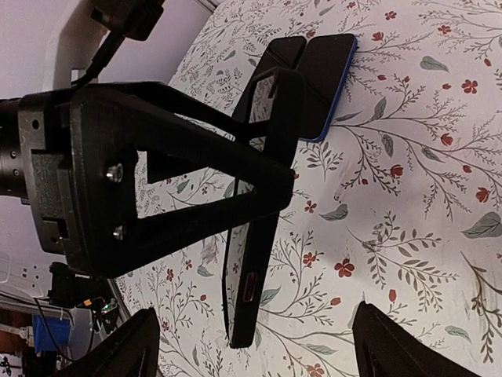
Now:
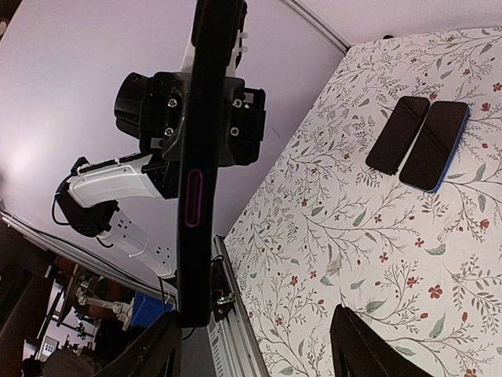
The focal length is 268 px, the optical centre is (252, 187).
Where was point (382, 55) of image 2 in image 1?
[252, 4]
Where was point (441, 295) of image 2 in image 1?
[354, 272]
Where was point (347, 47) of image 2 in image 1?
[215, 5]
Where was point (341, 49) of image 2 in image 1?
[209, 8]
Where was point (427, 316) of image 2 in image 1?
[339, 301]
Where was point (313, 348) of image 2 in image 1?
[208, 355]
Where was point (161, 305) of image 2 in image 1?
[58, 322]
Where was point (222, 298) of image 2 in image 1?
[106, 306]
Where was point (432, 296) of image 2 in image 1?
[341, 274]
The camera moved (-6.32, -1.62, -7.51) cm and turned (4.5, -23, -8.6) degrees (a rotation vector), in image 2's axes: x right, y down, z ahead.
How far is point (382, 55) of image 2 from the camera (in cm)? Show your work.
Same point in image 1: (252, 4)
Lens distortion: too large to triangulate
Depth: about 52.6 cm
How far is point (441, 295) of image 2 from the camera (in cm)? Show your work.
Same point in image 1: (354, 272)
Lens distortion: too large to triangulate
Depth: about 22.5 cm
